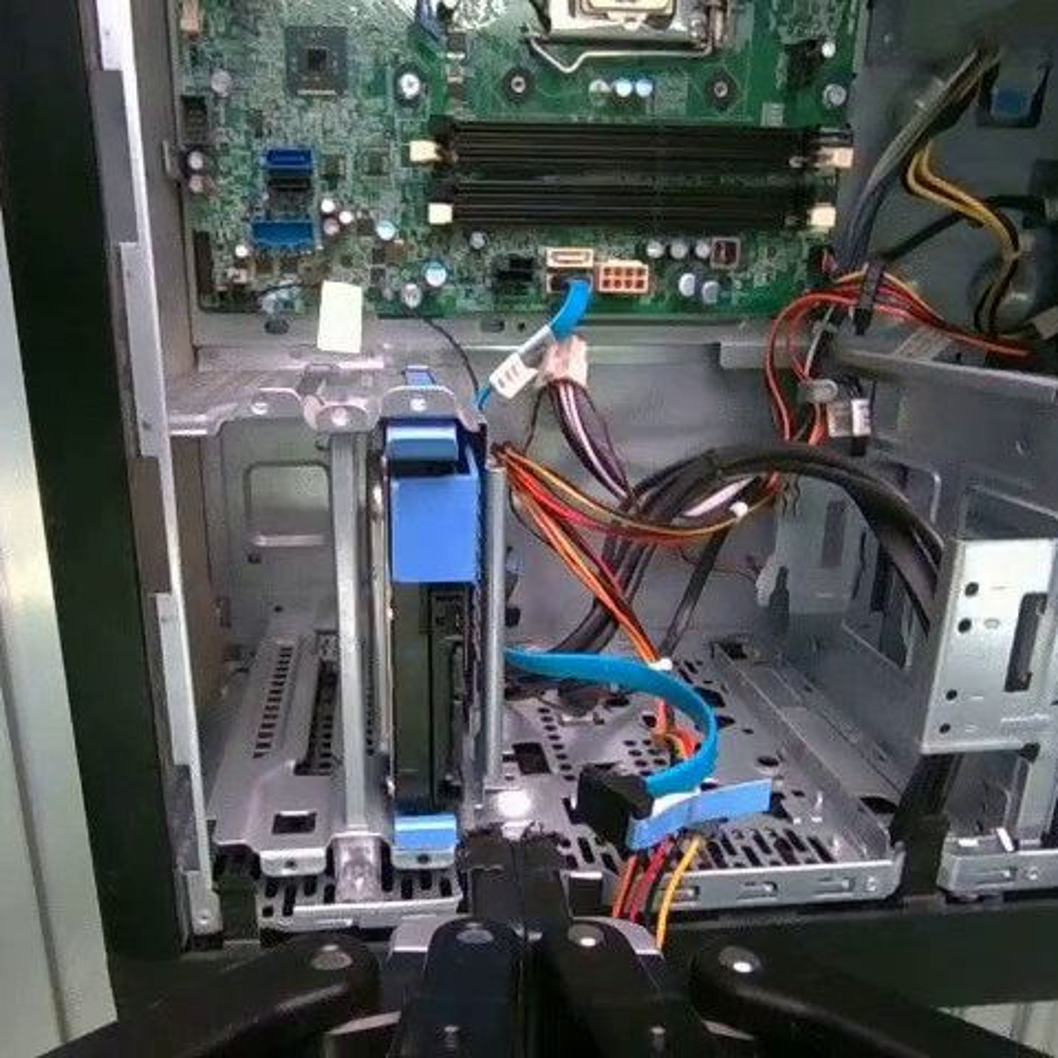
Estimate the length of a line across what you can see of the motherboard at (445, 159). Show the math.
Physical size ≈ 23.9 cm
Edge pixels: (181, 159), (849, 159)
Size in the image = 849 − 181 = 668 px
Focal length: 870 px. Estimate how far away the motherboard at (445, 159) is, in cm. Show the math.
Distance from the camera = focal length × physical size ÷ size in the image = 870 × 23.9 ÷ 668 = 31.1 cm
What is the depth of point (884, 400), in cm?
31.2
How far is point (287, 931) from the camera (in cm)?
23.0
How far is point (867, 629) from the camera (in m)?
0.343
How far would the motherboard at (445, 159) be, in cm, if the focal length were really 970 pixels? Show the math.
Distance from the camera = focal length × physical size ÷ size in the image = 970 × 23.9 ÷ 668 = 34.7 cm
